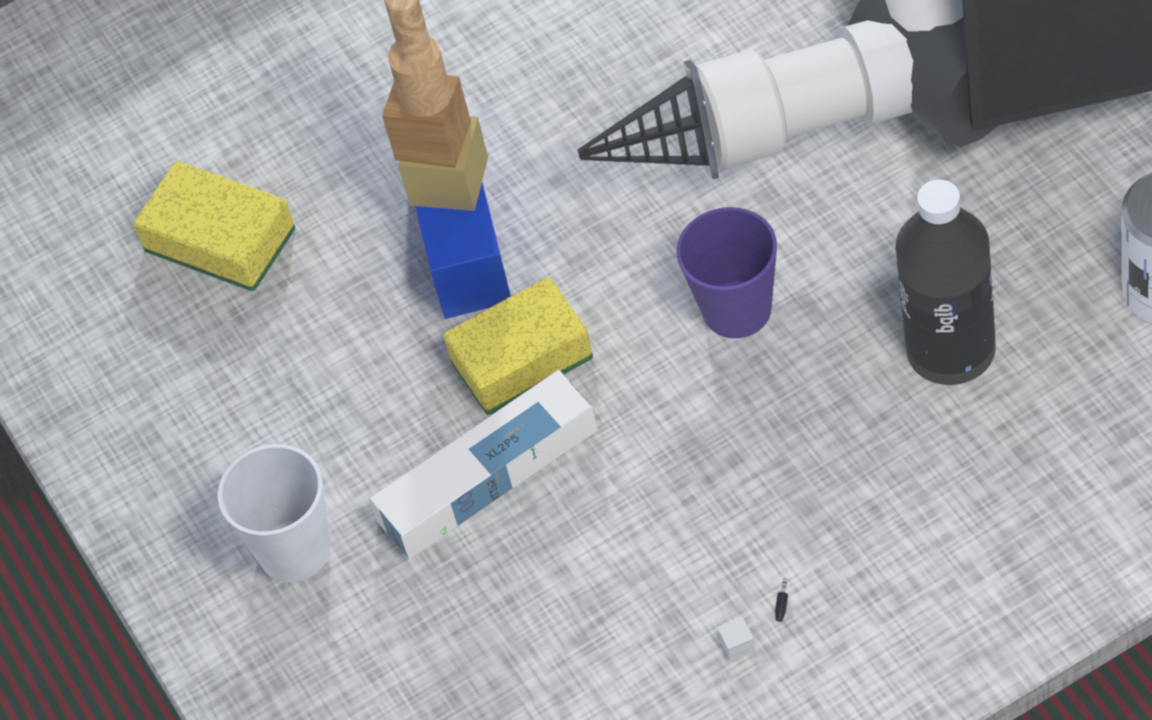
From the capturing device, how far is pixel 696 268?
2671 mm

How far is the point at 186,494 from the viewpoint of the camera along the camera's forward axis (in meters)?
2.67

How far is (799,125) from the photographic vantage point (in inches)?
104.81

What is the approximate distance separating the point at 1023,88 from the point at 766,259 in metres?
0.23

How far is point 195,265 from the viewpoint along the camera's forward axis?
2.78 m

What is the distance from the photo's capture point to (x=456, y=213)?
270.2 centimetres

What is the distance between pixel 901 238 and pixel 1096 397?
0.679 feet

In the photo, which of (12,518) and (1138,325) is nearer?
(1138,325)

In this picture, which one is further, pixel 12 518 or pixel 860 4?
pixel 12 518

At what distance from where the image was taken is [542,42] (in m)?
2.87

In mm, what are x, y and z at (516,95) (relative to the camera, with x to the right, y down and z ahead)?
(-49, -217, 2845)

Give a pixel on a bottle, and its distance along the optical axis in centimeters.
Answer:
[946,288], 252.6 centimeters

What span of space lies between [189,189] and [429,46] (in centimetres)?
30.5

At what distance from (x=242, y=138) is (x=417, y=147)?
26.1 cm

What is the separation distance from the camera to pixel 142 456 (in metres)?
2.70

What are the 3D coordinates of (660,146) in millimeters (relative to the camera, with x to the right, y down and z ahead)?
(68, -173, 2796)

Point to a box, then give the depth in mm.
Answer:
(483, 463), 2608 mm

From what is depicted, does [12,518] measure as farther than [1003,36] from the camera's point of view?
Yes

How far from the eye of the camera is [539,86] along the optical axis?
284.7 centimetres
